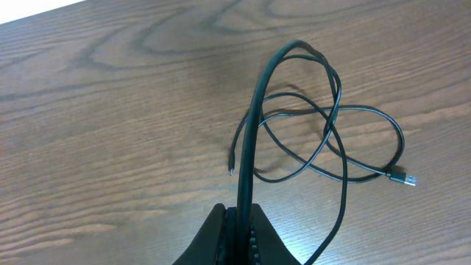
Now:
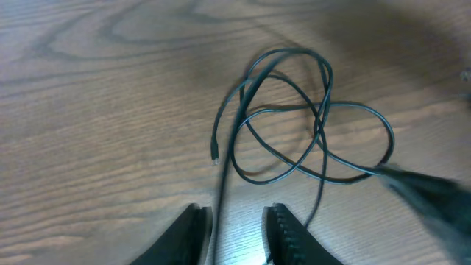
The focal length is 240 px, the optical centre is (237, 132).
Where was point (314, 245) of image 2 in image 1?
on the gripper
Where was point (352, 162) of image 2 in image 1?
[363, 162]
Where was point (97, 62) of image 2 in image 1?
[130, 71]
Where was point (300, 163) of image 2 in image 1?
[311, 162]
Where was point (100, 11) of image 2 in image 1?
[133, 26]
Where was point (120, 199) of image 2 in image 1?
[149, 192]
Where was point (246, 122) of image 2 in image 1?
[263, 123]
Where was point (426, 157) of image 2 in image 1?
[435, 159]
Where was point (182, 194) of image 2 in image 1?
[203, 190]
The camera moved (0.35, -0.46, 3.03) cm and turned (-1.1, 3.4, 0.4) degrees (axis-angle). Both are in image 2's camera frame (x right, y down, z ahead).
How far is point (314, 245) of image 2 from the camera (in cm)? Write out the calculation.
Same point in image 1: it moves with the camera, so can't triangulate
Estimated depth: about 6.3 cm
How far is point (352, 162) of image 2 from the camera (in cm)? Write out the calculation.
Same point in image 1: (363, 162)
Lens distortion: small
Corrected for the turn = (363, 162) rotated by (1.1, -3.4, -0.4) degrees = (345, 156)
Disparity in x = 345 - 352 = -7 px, too small to triangulate
Estimated depth: about 31.7 cm
